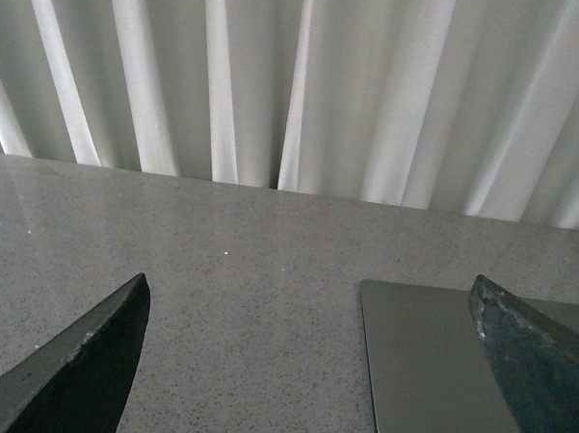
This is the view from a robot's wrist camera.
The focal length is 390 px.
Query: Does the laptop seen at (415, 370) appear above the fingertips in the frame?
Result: No.
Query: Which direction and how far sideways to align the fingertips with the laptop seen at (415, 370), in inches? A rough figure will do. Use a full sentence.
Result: Laterally, the laptop seen at (415, 370) lies away from the gripper tips by 6 inches right.
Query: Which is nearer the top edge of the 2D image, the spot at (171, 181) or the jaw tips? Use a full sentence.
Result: The spot at (171, 181) is nearer the top of the 2D image than the jaw tips.
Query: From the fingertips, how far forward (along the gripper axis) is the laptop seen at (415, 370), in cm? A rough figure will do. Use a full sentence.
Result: Projected onto the approach axis, the distance from the fingertips to the laptop seen at (415, 370) comes to 18 centimeters.
